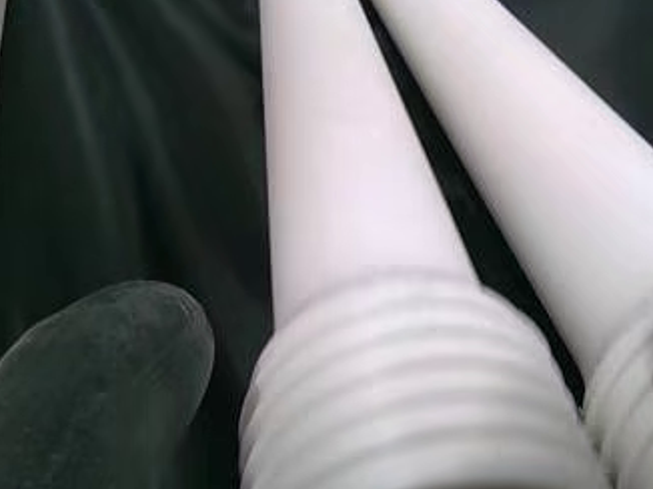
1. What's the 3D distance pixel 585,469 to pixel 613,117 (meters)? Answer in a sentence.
distance from pixel 585,469 to pixel 613,117 is roughly 0.092 m
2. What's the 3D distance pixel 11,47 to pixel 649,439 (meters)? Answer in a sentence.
distance from pixel 11,47 to pixel 649,439 is roughly 0.247 m
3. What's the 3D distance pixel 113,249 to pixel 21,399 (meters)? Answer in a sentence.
distance from pixel 113,249 to pixel 21,399 is roughly 0.121 m
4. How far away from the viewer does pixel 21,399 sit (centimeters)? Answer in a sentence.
The distance between the lens and pixel 21,399 is 6.8 cm.
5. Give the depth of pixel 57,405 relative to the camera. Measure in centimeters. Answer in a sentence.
Measured from the camera, pixel 57,405 is 6.8 cm away.
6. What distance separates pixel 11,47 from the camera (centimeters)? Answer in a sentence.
In this image, the depth of pixel 11,47 is roughly 27.8 cm.
